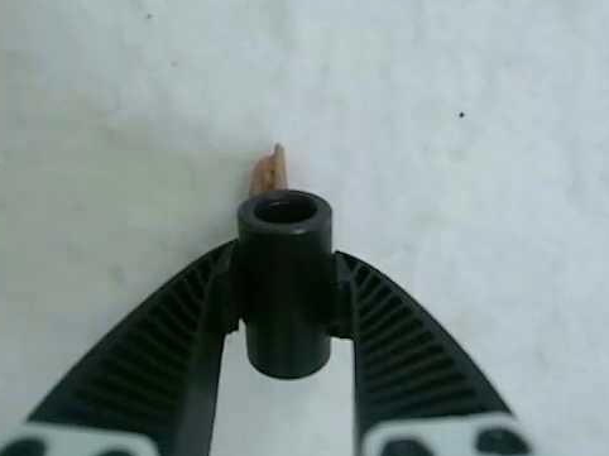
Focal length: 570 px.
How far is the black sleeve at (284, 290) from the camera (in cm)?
12.1
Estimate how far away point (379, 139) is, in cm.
13.4
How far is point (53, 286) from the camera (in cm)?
13.2
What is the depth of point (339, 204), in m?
0.14
